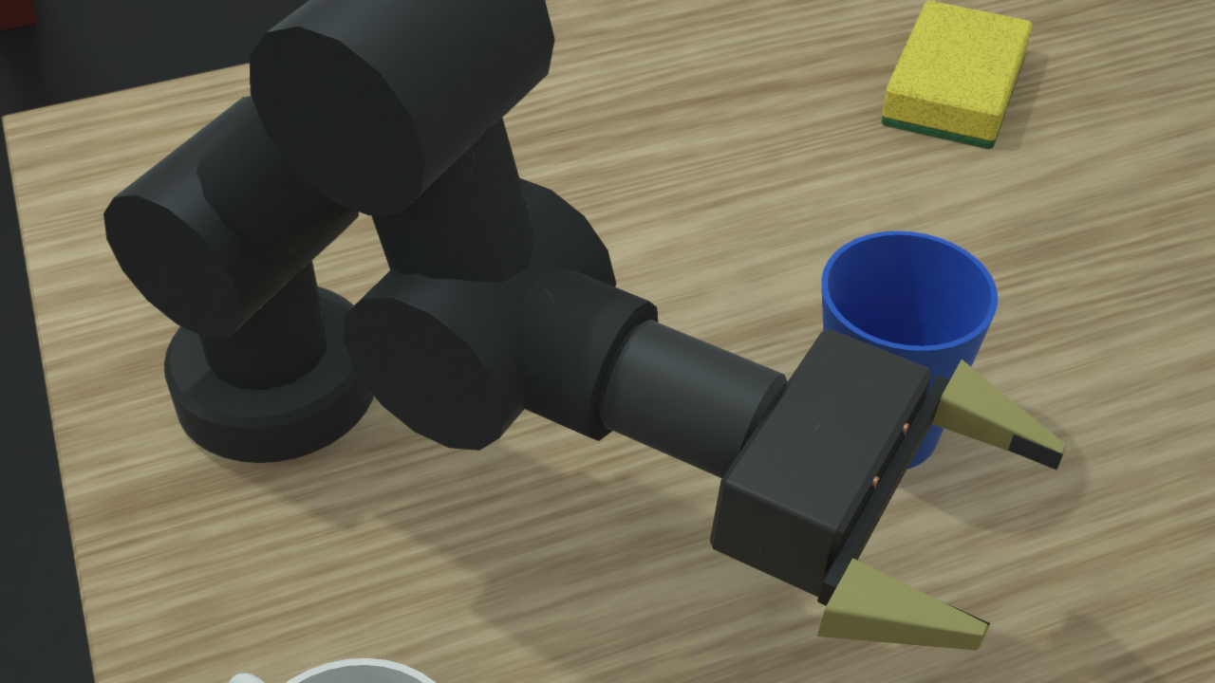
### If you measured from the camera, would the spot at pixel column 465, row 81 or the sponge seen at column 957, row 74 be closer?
The spot at pixel column 465, row 81

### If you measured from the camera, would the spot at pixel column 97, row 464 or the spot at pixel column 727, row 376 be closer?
The spot at pixel column 727, row 376

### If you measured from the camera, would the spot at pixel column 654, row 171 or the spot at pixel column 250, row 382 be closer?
The spot at pixel column 250, row 382

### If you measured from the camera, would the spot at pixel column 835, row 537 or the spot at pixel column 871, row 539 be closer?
The spot at pixel column 835, row 537

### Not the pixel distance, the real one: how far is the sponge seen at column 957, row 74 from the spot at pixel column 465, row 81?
Approximately 501 mm

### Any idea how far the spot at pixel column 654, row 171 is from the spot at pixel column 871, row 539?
Approximately 308 mm

